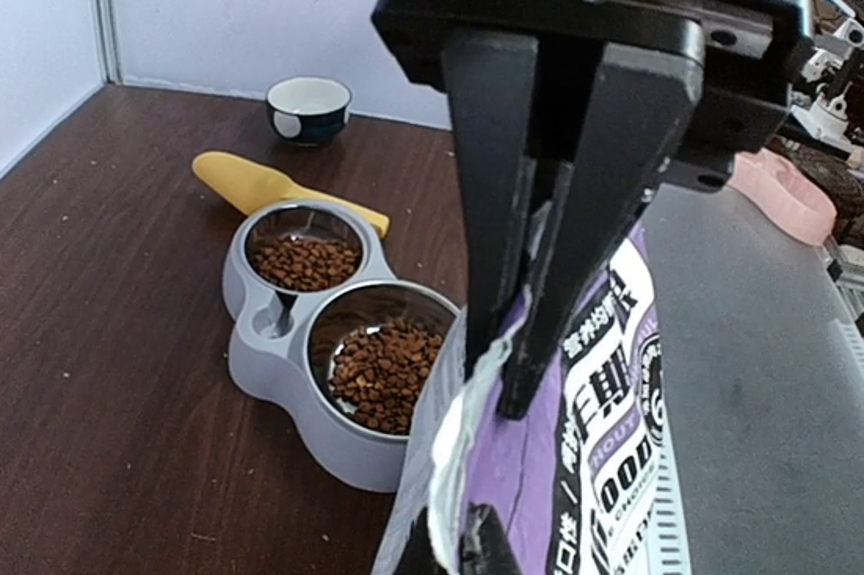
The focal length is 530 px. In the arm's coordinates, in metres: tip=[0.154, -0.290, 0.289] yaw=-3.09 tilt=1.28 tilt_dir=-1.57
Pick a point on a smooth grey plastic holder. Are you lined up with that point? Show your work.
Smooth grey plastic holder: at (289, 332)
Where the gripper would land if lowered straight down: (456, 529)
Offset right in the picture ≈ -0.097 m
Offset up in the picture ≈ 0.222 m
Picture right, in the arm's axes = (cos(yaw), sin(yaw)) = (cos(-3.09), sin(-3.09)) = (-0.999, -0.052)
Picture up, in the arm's axes = (-sin(yaw), cos(yaw)) = (0.052, -0.999)
Move = offset right * picture right + offset up * picture up = -0.097 * (-0.999, -0.052) + 0.222 * (0.052, -0.999) = (0.108, -0.217) m
New position = tip + move = (0.154, -0.290) + (0.108, -0.217) = (0.262, -0.507) m
Length of the move = sqrt(0.108^2 + (-0.217)^2) = 0.242 m
Lined up (within 0.02 m)? 0.242 >= 0.02, so no
